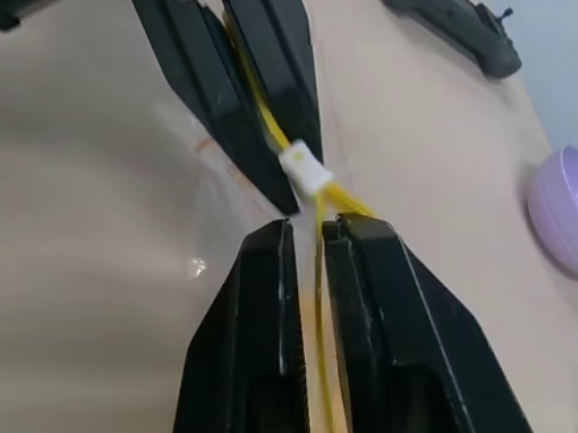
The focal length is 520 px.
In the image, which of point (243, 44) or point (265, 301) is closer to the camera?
point (265, 301)

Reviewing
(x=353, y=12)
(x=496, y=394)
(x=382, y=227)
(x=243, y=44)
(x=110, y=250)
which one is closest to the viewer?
(x=496, y=394)

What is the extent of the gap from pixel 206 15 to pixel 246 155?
3.4cm

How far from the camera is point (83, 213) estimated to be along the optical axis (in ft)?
0.660

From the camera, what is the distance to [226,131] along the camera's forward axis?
117 millimetres

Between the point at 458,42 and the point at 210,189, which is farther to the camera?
the point at 458,42

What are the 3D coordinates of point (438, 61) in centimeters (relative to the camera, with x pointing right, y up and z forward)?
(14.4, 15.0, 50.1)

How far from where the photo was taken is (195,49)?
117 millimetres

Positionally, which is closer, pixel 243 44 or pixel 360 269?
pixel 360 269

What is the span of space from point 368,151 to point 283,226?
0.930 ft

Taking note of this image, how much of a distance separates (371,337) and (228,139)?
0.212ft

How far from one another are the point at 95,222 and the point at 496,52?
0.466m

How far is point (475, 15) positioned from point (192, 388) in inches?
21.64

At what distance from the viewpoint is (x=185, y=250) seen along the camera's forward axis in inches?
8.95

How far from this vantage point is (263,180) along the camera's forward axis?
120mm

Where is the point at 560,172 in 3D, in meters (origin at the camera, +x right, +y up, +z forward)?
(0.224, 0.037, 0.438)

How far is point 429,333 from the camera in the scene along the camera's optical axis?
0.067m

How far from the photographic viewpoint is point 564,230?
0.441 meters

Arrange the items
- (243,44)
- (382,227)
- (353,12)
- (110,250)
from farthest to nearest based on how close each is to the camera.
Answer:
(353,12) → (110,250) → (243,44) → (382,227)

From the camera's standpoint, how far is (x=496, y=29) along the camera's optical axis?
1.788 feet

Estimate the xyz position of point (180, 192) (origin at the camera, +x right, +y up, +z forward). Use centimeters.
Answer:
(-5.0, 1.1, 23.8)

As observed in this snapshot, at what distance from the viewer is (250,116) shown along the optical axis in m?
0.115

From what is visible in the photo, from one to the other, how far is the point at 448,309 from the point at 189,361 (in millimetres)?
35
